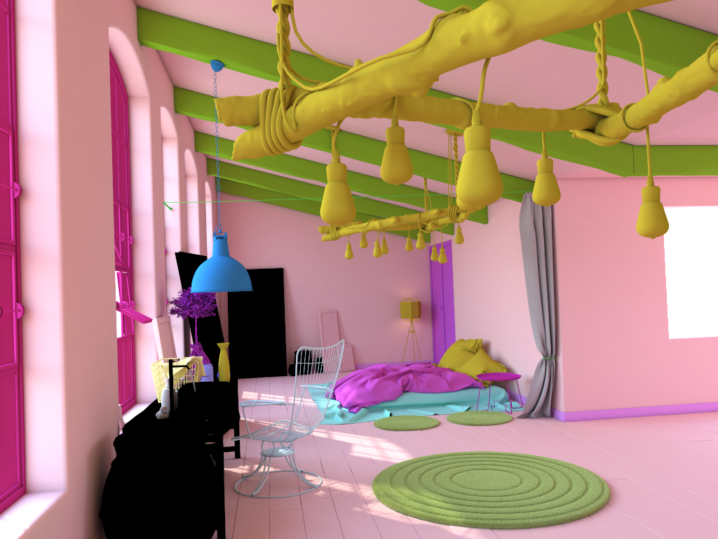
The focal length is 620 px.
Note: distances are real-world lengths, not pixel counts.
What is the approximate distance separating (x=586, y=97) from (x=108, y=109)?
366 cm

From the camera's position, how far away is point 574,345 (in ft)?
24.7

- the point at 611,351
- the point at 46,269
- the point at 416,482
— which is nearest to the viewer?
the point at 46,269

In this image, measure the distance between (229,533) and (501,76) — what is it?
4036 mm

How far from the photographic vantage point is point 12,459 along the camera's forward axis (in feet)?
9.87

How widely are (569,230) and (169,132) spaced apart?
4.95m

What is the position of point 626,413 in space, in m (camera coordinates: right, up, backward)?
(3.26, -1.67, -7.57)

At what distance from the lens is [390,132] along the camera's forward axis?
188 cm

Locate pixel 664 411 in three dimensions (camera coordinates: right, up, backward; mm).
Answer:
(3752, -1657, -7641)

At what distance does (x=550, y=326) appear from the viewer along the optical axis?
7.61 metres

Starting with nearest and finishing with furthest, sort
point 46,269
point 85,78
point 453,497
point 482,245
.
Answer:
point 46,269 → point 85,78 → point 453,497 → point 482,245

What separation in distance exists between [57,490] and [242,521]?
1729 mm

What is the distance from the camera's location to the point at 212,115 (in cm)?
731

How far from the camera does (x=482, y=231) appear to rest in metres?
10.1

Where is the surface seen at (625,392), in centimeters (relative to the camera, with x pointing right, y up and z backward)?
(325, -141, -759)

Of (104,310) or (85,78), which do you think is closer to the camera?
(85,78)

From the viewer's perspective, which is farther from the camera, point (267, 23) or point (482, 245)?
point (482, 245)

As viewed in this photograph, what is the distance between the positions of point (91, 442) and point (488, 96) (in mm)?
4161

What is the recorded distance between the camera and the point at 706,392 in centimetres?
774

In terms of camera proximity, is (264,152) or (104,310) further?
(104,310)

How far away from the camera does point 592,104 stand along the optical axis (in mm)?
2341

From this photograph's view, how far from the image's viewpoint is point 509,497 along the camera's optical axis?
186 inches

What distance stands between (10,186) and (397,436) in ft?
16.5
